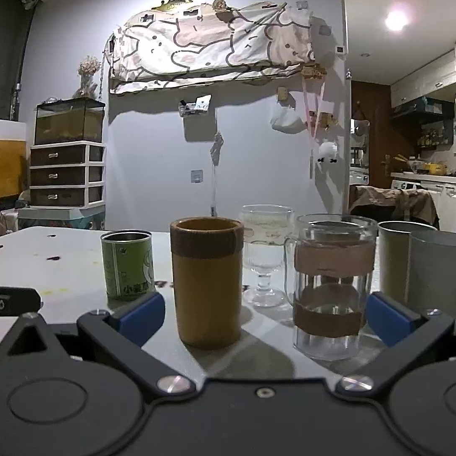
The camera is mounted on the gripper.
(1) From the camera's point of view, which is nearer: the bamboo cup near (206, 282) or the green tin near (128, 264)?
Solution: That's the bamboo cup.
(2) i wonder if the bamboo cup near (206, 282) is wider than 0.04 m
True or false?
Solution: true
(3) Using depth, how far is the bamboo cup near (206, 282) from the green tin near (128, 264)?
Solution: Roughly 6.2 in.
